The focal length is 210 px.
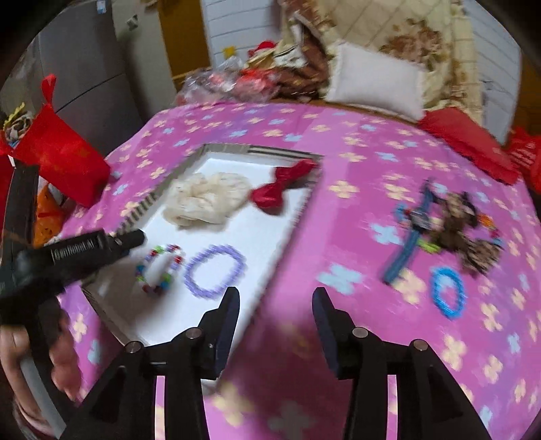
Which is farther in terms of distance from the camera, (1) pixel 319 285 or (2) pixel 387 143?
(2) pixel 387 143

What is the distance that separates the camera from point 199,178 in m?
0.281

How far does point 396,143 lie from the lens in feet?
1.274

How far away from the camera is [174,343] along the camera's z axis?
0.221ft

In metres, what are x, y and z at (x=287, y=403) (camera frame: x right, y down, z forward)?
(0.013, 0.142, 0.141)

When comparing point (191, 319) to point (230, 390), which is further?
point (191, 319)

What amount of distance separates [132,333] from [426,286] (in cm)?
34.3

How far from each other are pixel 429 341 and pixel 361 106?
802 millimetres

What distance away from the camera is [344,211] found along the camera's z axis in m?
0.268

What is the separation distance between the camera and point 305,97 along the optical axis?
68.6 centimetres

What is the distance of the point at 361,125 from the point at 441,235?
392 mm

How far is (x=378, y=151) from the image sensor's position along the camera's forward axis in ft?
1.196

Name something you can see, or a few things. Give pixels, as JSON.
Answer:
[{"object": "purple bead bracelet", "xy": [214, 270]}, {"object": "blue ring", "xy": [447, 292]}]

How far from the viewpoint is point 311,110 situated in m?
0.525

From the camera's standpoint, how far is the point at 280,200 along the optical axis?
25.1cm

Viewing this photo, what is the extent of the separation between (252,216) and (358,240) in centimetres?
13.8

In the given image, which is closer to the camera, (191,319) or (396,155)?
(191,319)

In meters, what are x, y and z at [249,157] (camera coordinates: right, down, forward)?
(-0.039, -0.143, 0.340)
